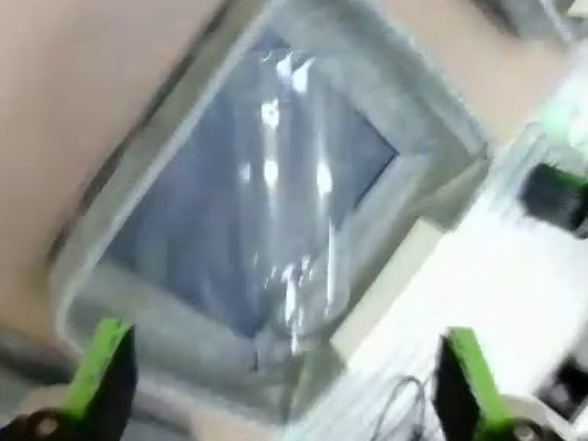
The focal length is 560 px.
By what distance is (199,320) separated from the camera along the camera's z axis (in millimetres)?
438

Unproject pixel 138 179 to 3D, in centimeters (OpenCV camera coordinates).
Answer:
(-8.6, -2.2, 29.8)

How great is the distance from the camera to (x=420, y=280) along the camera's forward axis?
416 mm

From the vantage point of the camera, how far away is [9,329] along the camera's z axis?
0.40m

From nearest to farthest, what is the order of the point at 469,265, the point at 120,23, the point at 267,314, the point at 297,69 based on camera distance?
the point at 120,23 → the point at 297,69 → the point at 267,314 → the point at 469,265

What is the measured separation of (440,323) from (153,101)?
1.726 feet

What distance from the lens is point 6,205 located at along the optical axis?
0.37 meters

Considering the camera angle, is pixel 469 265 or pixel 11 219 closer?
pixel 11 219

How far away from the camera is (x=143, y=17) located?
359 mm

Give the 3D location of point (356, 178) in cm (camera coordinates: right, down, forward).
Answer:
(5.1, -3.4, 45.3)

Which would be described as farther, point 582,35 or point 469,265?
point 469,265

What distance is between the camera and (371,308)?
0.43 metres

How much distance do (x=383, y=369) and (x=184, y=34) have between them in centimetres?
52.7

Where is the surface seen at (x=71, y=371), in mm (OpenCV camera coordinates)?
(-179, 124, 416)

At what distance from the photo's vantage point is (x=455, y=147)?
424mm

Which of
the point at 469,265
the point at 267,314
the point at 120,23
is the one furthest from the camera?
the point at 469,265

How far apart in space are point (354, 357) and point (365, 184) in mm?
141

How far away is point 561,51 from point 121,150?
427 millimetres

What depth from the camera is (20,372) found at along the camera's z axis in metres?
0.38

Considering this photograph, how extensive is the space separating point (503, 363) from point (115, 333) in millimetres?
830

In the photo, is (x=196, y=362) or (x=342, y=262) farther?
(x=342, y=262)

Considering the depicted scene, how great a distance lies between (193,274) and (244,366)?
90 millimetres

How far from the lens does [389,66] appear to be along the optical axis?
1.246 ft
